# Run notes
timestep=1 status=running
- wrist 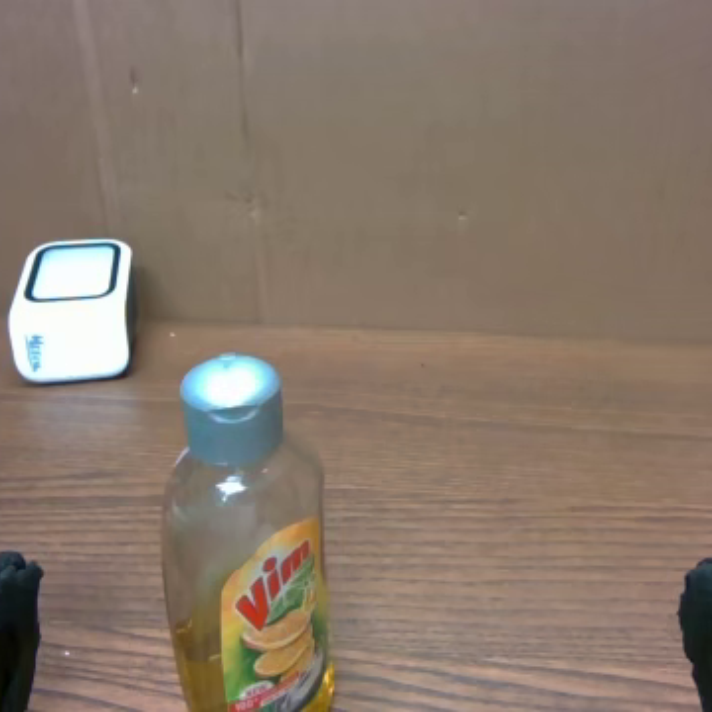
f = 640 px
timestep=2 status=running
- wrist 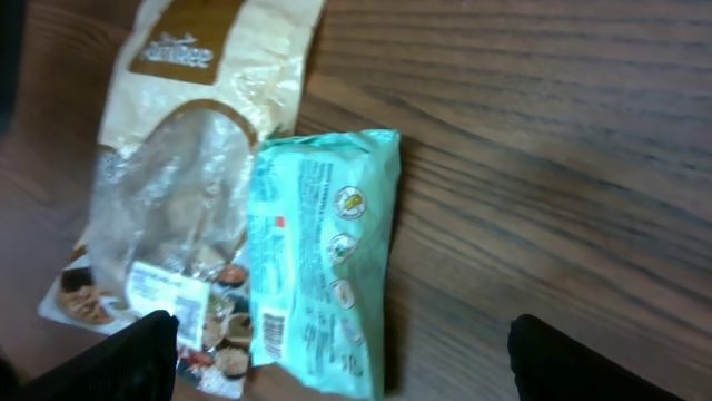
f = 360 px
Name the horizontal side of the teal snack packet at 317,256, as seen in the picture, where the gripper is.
right
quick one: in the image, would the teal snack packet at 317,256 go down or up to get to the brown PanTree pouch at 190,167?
up
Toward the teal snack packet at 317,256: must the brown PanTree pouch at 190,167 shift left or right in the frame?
right
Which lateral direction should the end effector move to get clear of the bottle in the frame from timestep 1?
right
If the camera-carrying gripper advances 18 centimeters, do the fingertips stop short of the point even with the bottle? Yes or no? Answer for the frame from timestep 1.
no
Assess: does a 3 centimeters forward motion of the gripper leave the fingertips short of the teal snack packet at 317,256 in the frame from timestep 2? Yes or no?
yes
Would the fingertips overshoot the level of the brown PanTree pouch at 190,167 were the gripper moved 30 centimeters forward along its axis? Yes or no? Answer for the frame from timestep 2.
yes
